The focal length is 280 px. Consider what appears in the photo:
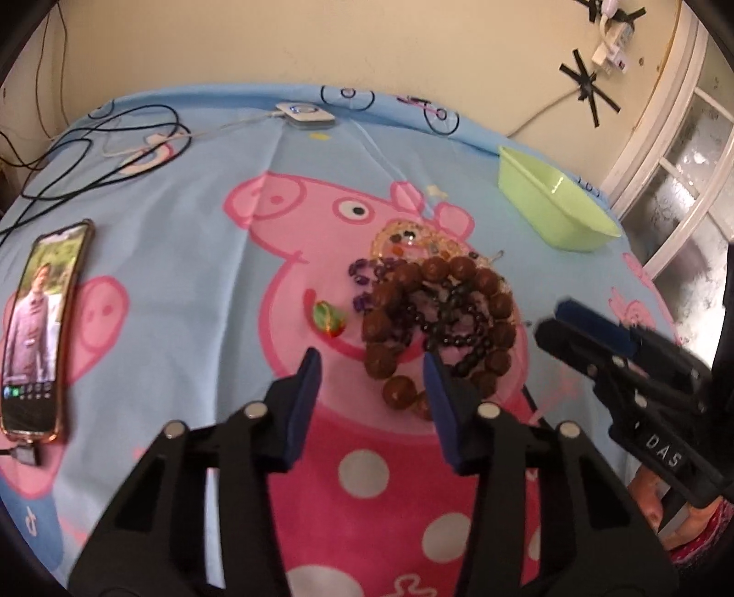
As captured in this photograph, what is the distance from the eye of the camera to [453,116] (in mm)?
394

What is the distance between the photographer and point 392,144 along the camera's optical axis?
0.328 m

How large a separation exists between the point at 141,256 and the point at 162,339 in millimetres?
68

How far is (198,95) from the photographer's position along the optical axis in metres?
0.290

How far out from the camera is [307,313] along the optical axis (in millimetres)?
151

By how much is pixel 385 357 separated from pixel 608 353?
0.112m

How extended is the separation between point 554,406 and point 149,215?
1.057 feet

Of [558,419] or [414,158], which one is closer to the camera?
[558,419]

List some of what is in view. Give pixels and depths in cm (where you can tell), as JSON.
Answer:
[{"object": "light green plastic tub", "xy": [555, 202], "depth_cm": 23.9}, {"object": "phone", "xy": [41, 322]}, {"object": "white charger", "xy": [305, 115], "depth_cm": 31.4}, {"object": "blue bedsheet", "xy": [193, 193], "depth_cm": 18.7}]

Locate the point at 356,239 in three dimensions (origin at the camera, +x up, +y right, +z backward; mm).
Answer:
(37, -10, -197)

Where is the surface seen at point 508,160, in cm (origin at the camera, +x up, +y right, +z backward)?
(16.1, 17.1, -29.3)

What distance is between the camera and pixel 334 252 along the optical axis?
18.4 cm

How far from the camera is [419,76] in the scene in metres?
0.354

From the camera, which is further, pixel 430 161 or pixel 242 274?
pixel 430 161

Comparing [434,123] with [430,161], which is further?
[434,123]

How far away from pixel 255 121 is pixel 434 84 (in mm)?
290

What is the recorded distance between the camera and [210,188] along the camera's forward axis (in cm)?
19.5

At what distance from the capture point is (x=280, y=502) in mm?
90
